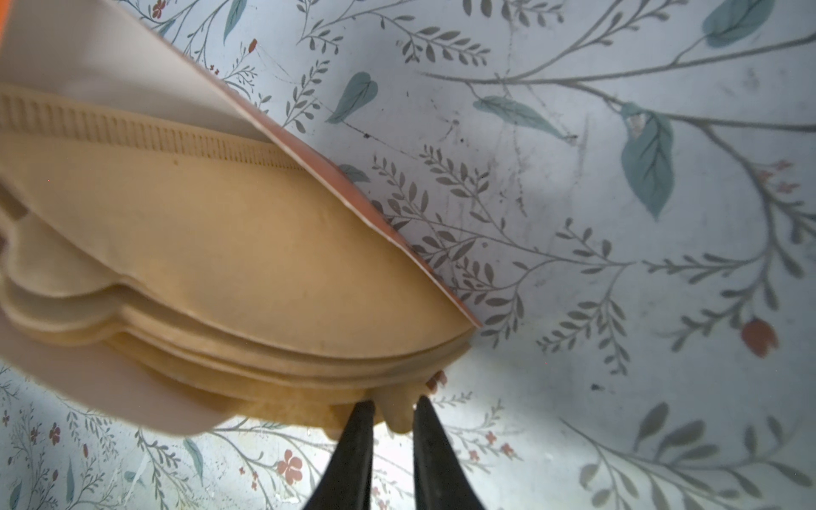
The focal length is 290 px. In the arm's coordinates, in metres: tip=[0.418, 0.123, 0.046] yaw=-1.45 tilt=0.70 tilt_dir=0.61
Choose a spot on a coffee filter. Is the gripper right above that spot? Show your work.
Coffee filter: pixel (398, 422)
Spot straight below the gripper: (396, 405)
Offset right in the image ≈ -0.002 m
Offset up in the image ≈ -0.007 m
Image right, in the arm's axes = (cos(yaw), sin(yaw)) = (cos(-1.45), sin(-1.45)) = (0.121, -0.993)
Image up, in the arm's axes = (-sin(yaw), cos(yaw)) = (0.993, 0.121)
Move = offset right × image right + offset up × image up = -0.002 × (0.121, -0.993) + (-0.007) × (0.993, 0.121) = (-0.007, 0.001) m
Target = tip + move = (0.418, 0.123) + (-0.007, 0.001) = (0.411, 0.124) m
Length of the move = √((-0.007)² + 0.001²) = 0.007 m
Lined up (within 0.02 m)? 0.007 < 0.02, so yes
